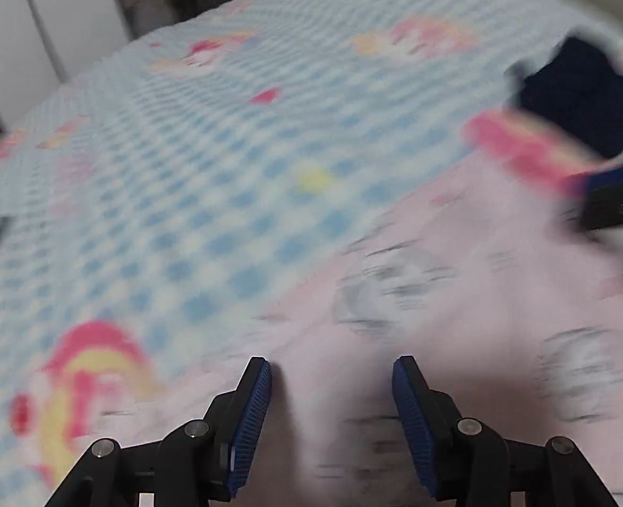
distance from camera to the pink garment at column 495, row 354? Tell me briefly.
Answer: 10.3cm.
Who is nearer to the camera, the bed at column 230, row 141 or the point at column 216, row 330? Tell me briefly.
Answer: the point at column 216, row 330
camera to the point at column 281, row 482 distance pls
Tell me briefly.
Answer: It's about 9.2cm away.
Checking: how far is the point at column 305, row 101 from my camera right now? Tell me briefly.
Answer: The camera is 27.6cm from the point at column 305, row 101.
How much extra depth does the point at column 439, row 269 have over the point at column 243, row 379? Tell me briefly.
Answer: I'd say 3.3cm.
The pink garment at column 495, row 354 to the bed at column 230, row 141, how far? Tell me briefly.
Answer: Somewhere around 23.7cm.
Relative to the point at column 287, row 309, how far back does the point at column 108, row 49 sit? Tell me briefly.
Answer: Close to 102.3cm.
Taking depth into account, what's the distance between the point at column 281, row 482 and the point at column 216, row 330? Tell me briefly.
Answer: Roughly 7.3cm in a straight line.
